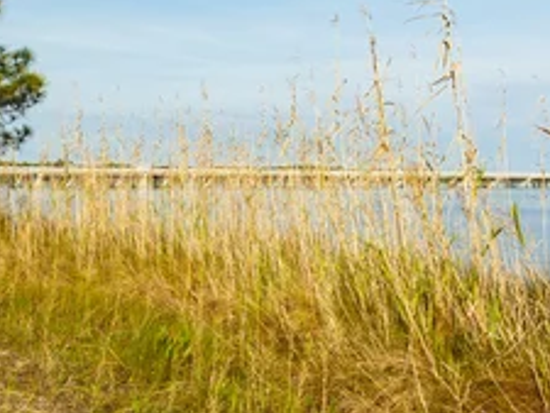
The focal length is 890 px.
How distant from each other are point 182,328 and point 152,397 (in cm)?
102

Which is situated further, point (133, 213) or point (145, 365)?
point (133, 213)

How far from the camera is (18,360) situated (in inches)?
195

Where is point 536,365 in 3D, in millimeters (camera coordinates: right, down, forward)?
(1034, 635, 3899)

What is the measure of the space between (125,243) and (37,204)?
1.58 metres

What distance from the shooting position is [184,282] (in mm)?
6399

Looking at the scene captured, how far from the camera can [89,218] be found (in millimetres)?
8450

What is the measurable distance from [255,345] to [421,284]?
0.92 meters

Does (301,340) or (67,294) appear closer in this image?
(301,340)

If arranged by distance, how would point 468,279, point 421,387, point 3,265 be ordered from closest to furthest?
point 421,387, point 468,279, point 3,265

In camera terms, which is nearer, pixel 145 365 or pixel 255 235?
pixel 145 365

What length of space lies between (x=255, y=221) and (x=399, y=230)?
176 cm

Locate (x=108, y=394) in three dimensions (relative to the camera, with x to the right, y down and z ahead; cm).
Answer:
(-81, 91, 431)

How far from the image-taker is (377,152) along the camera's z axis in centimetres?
512

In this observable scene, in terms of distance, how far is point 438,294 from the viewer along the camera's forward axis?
4550 mm

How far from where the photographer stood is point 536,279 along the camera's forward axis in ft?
15.2

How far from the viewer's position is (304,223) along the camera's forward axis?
5.92m

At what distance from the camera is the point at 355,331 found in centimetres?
472

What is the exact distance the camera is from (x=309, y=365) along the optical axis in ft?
15.0

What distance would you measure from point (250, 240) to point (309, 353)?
6.12 ft

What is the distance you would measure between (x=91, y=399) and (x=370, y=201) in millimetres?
2074

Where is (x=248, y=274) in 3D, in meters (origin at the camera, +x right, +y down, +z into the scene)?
(-0.19, 0.46, 6.11)

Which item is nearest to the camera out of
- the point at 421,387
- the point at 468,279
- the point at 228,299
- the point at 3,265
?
the point at 421,387
